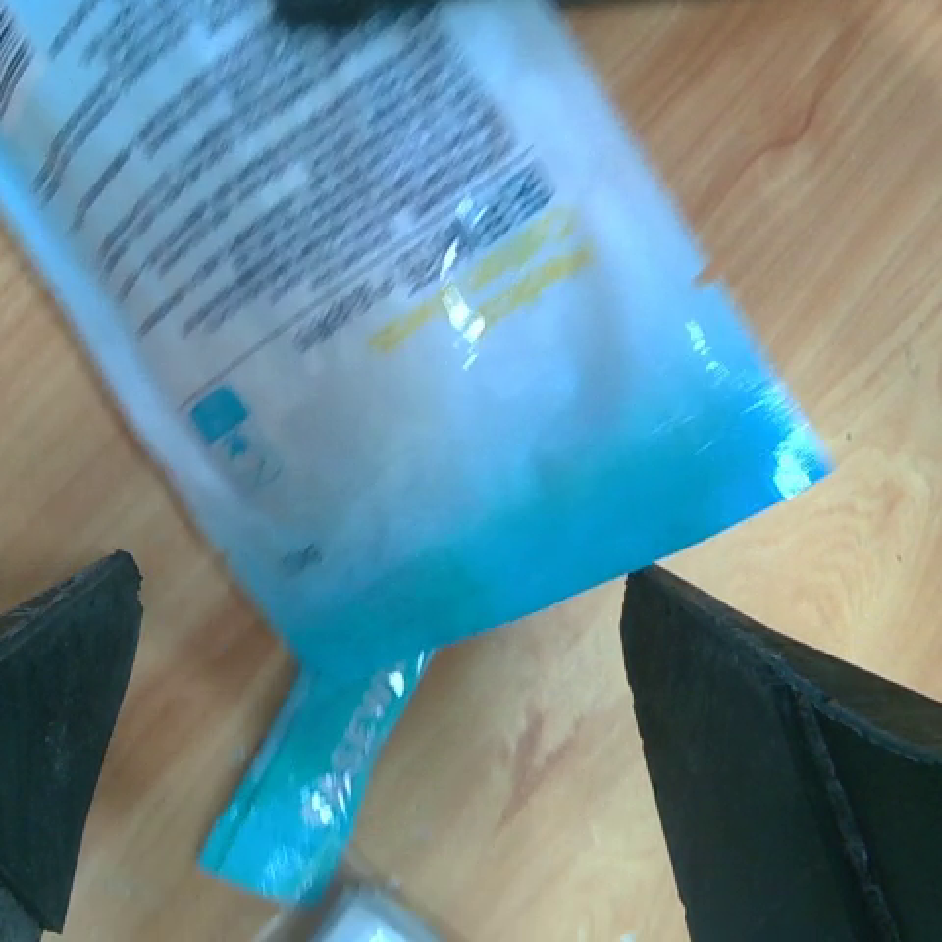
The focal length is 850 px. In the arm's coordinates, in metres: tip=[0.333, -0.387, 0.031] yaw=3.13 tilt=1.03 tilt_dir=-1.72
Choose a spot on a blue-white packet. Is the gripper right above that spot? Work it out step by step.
Blue-white packet: pixel (348, 226)
Where the gripper would land: (376, 578)
Error right in the image ≈ -0.014 m
Error up in the image ≈ 0.048 m
Image right, in the arm's axes = (cos(yaw), sin(yaw)) = (cos(3.13), sin(3.13)) = (-1.000, 0.012)
Image up, in the arm's axes = (-sin(yaw), cos(yaw)) = (-0.012, -1.000)
Move = error right · image right + error up · image up = -0.014 · (-1.000, 0.012) + 0.048 · (-0.012, -1.000) = (0.013, -0.048) m
Goal = tip + move = (0.333, -0.387) + (0.013, -0.048) = (0.346, -0.435) m
Distance to move = √(0.013² + (-0.048)²) = 0.050 m
Lined up (within 0.02 m)? 0.050 ≥ 0.02, so no
